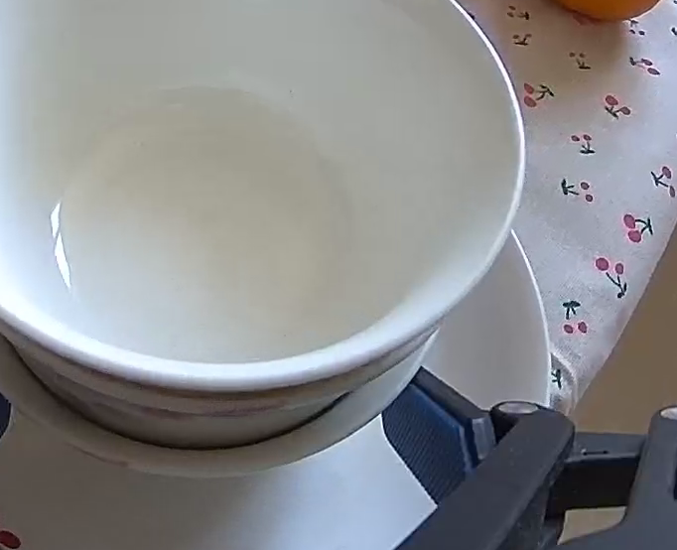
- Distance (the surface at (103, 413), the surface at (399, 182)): 2.7 inches
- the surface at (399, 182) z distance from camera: 5.5 inches
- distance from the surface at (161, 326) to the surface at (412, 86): 2.6 inches
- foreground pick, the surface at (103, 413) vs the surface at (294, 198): The surface at (103, 413)
